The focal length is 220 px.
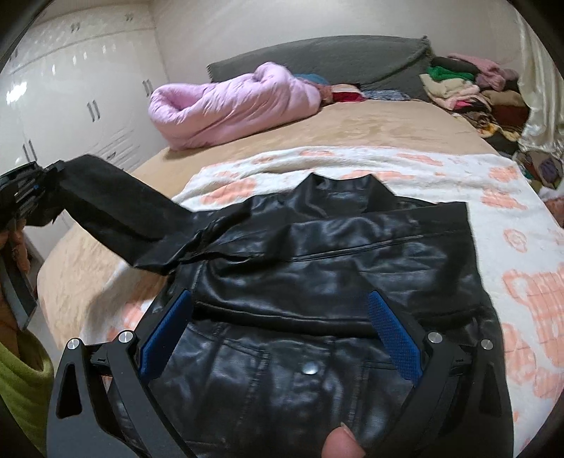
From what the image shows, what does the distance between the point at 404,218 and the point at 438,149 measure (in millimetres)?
477

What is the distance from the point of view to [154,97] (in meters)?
0.803

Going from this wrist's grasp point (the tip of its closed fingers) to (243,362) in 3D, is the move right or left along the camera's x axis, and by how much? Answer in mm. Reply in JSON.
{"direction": "left", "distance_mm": 39}

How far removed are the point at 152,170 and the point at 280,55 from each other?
156.4cm

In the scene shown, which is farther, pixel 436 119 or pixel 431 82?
pixel 431 82

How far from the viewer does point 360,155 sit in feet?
1.683

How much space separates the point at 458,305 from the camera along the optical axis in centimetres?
16.0

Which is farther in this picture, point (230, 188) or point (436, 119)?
point (436, 119)

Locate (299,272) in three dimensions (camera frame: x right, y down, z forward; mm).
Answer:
(23, 53, 263)

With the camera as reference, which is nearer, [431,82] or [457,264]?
[457,264]

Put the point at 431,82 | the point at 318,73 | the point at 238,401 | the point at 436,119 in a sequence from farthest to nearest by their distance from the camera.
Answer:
the point at 318,73, the point at 431,82, the point at 436,119, the point at 238,401

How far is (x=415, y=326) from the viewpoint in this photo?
72 mm

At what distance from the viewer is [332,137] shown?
70.5cm

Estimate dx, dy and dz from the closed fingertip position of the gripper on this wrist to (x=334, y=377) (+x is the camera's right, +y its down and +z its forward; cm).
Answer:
(4.9, 10.1, 3.2)

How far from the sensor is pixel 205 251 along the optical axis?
0.954 ft

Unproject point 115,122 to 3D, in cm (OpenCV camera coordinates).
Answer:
(-170.3, -110.6, 151.6)

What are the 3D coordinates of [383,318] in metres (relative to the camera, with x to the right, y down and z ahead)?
(0.050, 0.043, 0.090)

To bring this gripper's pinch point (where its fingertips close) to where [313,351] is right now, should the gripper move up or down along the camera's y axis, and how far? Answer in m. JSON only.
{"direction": "down", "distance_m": 0.085}

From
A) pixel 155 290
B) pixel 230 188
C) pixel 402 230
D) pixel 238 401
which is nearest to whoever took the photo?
pixel 238 401

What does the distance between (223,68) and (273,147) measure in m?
1.779

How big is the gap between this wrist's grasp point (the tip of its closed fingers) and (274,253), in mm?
152

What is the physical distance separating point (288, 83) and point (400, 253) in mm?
994

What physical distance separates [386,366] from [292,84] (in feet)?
3.734

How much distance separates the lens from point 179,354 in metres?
0.197

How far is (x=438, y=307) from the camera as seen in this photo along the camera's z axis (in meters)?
0.171

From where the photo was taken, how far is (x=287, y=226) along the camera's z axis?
317 millimetres

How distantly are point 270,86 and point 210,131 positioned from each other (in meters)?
0.348
